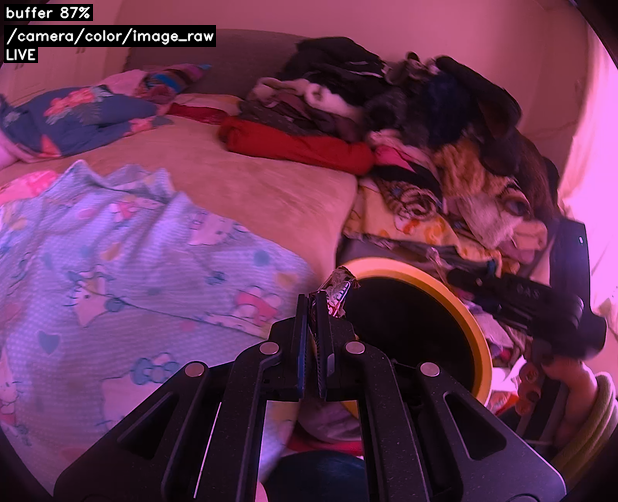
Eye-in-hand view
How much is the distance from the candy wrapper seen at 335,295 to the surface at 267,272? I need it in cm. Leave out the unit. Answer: 16.6
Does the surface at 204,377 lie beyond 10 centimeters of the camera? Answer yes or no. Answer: No.
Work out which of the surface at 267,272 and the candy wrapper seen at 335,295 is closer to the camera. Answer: candy wrapper seen at 335,295
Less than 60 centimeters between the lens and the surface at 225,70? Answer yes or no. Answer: No.
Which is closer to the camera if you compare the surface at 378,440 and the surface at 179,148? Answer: surface at 378,440
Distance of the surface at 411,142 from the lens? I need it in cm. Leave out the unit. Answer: 68.9
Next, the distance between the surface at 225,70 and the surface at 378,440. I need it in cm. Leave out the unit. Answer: 166.4
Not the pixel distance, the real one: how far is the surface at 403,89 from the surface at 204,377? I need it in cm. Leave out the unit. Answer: 103.2
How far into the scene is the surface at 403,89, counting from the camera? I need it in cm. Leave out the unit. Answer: 73.8
